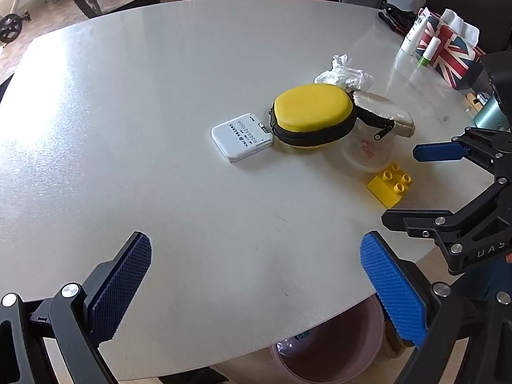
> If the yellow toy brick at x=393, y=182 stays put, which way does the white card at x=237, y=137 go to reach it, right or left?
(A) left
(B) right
(B)
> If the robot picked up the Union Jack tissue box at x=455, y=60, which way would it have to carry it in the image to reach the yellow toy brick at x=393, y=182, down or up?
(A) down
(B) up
(A)
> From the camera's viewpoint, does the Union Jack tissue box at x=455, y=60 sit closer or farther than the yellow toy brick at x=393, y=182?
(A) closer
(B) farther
(B)
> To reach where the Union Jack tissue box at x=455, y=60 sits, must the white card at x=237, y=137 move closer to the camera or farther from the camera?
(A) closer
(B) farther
(B)
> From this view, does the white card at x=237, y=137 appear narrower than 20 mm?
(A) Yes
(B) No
(B)
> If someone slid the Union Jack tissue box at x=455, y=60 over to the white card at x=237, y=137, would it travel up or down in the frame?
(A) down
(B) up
(A)
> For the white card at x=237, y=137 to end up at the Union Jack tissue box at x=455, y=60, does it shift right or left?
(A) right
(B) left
(A)
